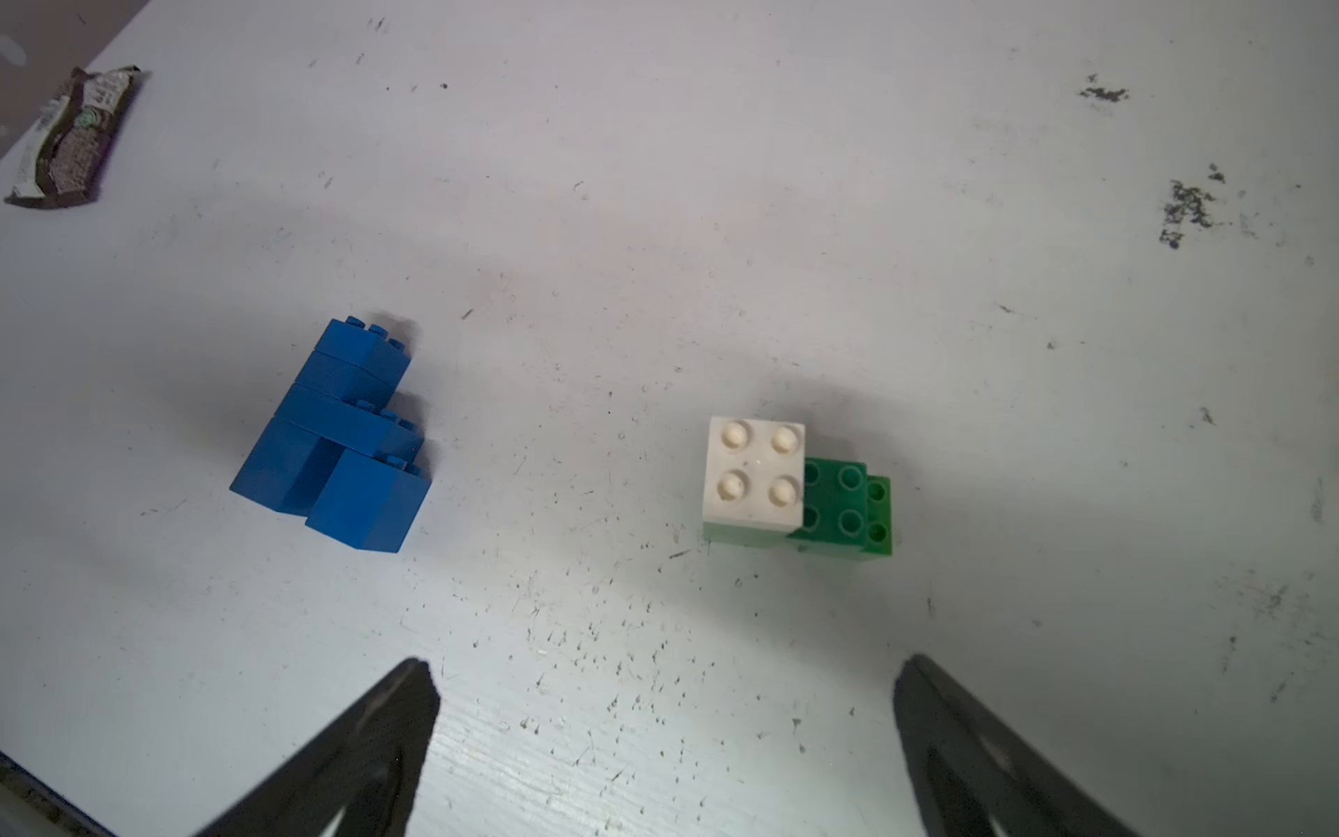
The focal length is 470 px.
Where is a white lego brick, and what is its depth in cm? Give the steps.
Pixel: (755, 451)
Edge pixels: (751, 527), (760, 420)
Size in the image = √((760 - 751)² + (527 - 420)²) = 107 px
Real size ≈ 3.3 cm
Depth = focal length · real size / size in the image = 470 · 3.3 / 107 = 14.5 cm
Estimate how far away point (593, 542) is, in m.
0.245
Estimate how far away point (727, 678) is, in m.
0.222
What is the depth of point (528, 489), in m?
0.257
